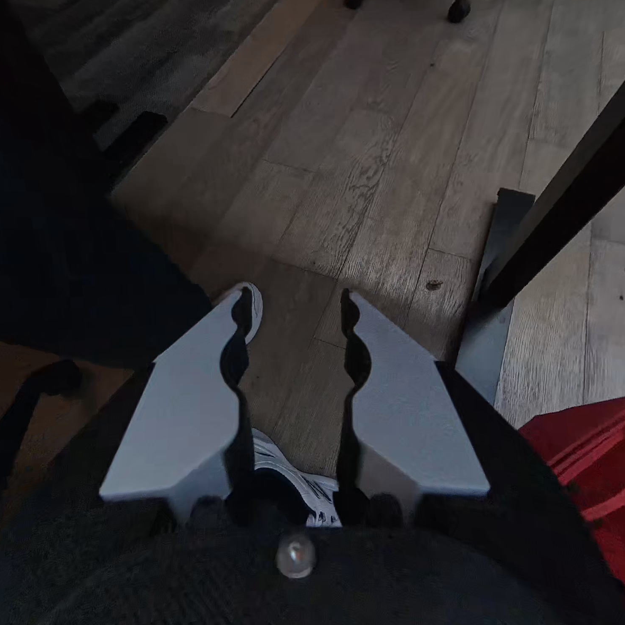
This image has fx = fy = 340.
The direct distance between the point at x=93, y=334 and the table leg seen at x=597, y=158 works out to 23 in.
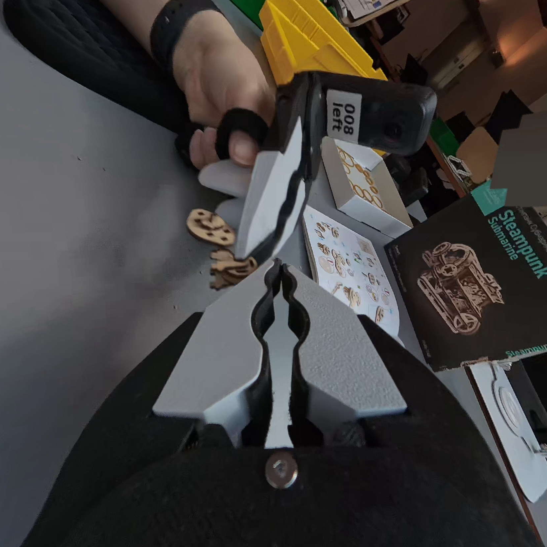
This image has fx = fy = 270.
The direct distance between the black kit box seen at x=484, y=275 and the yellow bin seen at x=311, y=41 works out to 21 in.
